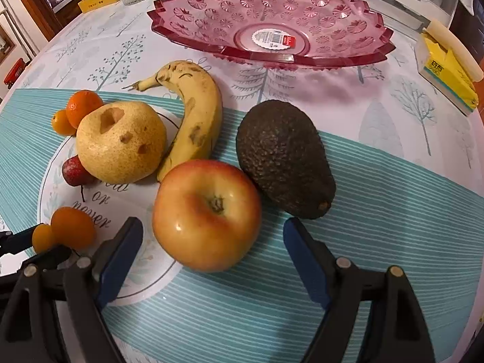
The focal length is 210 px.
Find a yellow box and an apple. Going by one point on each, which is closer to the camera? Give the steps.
Yellow box: at (95, 2), depth: about 42.9 cm
Apple: at (207, 207), depth: about 10.0 cm
Compare the depths: 10.0 < 42.9
Answer: apple
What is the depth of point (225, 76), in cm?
20.9
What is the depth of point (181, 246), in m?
0.096
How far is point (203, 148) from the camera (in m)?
0.150
